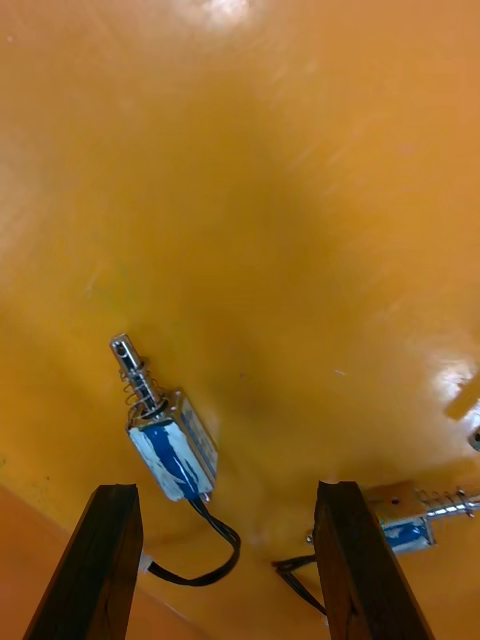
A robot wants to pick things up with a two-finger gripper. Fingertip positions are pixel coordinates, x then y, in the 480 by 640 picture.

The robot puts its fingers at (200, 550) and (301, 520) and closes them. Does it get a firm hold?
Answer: No

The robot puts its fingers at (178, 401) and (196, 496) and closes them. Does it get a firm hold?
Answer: No

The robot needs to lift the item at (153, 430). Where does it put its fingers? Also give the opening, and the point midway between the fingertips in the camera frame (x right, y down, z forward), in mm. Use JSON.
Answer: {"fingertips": [[134, 472], [246, 431]], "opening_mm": 39, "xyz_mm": [-13, 44, 121]}

